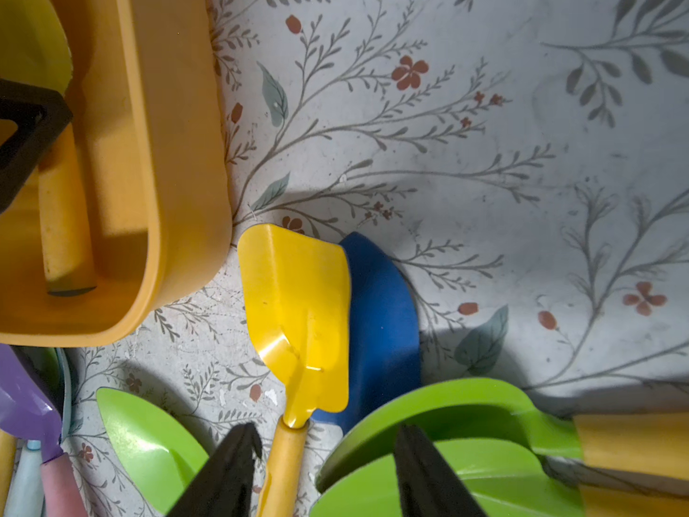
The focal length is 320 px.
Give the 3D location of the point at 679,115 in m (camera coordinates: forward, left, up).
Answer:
(0.126, -0.125, 0.050)

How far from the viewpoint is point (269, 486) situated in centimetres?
17.6

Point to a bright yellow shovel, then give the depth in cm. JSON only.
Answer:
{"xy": [296, 317], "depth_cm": 17.0}

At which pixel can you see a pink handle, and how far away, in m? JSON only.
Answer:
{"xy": [67, 502], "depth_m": 0.234}

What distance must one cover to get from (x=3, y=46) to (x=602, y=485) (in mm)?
398

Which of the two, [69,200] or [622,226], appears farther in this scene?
[69,200]

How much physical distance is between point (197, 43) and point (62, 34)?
106 millimetres

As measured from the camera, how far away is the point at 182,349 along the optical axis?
208 mm

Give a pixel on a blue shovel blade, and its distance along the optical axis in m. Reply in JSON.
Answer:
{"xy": [384, 317], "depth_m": 0.161}

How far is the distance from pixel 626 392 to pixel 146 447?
0.912 feet

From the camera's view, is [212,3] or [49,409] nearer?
[212,3]

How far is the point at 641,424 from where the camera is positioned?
0.12m

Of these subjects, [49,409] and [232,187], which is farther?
[49,409]

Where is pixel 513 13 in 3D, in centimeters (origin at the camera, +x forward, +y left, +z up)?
(13.7, -7.0, 9.5)

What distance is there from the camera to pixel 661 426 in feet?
0.40

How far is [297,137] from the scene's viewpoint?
16.8cm

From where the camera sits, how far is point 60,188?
7.61 inches

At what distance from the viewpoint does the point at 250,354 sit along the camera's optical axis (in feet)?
0.63

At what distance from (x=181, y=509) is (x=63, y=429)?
0.895ft

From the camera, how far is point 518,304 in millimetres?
148
